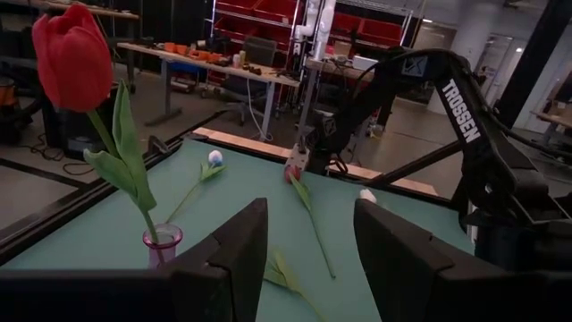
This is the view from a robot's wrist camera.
From the camera's view, which way should the gripper move to reach the vase: left or right? Left
To come at the vase from its side facing the gripper, should you approach it from its right or left, in the camera's view? Right
